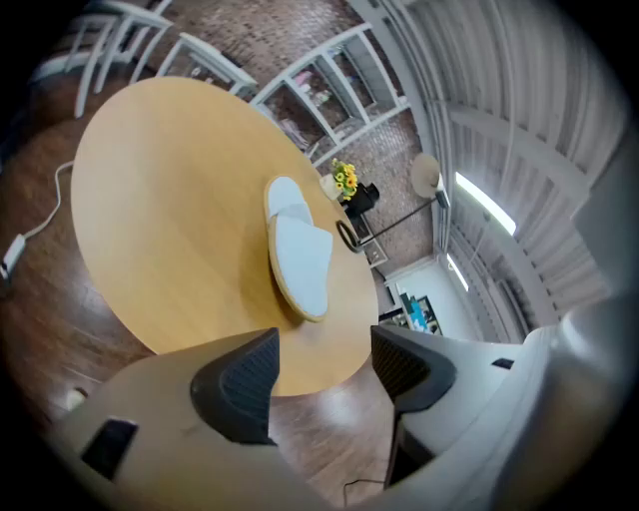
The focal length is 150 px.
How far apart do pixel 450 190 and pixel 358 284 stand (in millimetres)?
3429

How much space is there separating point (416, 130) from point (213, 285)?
327.9cm

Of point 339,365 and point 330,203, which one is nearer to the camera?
point 339,365

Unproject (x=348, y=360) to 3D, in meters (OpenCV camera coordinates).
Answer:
(0.049, 0.189, 0.229)

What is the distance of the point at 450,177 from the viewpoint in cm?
214.0

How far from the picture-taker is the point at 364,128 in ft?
4.54

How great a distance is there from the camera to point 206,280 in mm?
117

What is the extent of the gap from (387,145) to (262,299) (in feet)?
9.74

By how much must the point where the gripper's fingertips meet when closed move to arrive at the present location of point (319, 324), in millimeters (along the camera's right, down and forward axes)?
(-9, 58, 111)

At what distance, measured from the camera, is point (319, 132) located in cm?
184.7

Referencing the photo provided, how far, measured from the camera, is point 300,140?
1.42m

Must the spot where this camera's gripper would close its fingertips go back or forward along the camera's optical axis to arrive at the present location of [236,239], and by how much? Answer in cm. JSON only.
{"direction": "forward", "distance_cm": 6.0}

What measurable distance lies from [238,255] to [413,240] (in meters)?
5.36

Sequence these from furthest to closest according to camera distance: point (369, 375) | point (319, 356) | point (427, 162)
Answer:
point (369, 375) > point (427, 162) > point (319, 356)

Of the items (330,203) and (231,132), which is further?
(330,203)

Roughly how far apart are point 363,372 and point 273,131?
253.1cm

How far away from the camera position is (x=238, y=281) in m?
0.15

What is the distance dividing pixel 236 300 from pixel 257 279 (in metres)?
0.04

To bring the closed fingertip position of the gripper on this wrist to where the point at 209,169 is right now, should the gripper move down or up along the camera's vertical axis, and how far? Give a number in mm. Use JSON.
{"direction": "up", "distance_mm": 177}

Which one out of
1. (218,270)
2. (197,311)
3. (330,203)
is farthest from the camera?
(330,203)

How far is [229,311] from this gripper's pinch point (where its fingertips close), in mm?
94

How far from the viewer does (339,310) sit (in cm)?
29.4

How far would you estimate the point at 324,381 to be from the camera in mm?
163

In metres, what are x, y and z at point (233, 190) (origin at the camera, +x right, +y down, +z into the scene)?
(-0.134, -0.097, 0.200)

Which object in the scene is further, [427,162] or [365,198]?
[365,198]

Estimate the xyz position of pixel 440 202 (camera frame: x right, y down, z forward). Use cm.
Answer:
(54.3, -23.3, 55.6)

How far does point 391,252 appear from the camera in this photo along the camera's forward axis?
4807 millimetres
